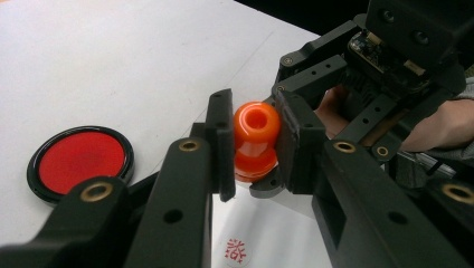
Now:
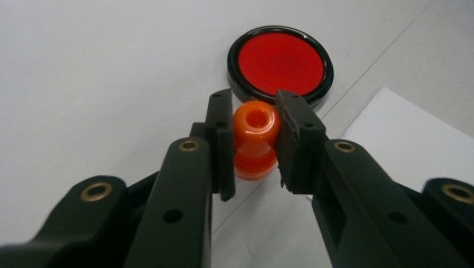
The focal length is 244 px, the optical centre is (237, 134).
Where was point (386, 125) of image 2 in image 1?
hidden
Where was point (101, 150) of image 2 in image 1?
out of view
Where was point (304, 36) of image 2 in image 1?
[109, 132]
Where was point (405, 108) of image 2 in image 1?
hidden
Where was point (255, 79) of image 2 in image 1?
[54, 183]
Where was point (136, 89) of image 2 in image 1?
out of view
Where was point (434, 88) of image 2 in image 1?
hidden
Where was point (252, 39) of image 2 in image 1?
[57, 143]
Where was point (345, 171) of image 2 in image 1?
on the gripper
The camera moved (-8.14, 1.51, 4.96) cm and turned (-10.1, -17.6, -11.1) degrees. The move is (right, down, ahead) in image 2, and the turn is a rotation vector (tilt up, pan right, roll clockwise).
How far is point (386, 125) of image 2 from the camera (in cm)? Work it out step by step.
In image 1: hidden, so can't triangulate
Depth ≈ 15.3 cm
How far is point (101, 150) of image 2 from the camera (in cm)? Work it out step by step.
In image 1: out of view, so can't triangulate
Depth ≈ 13.1 cm
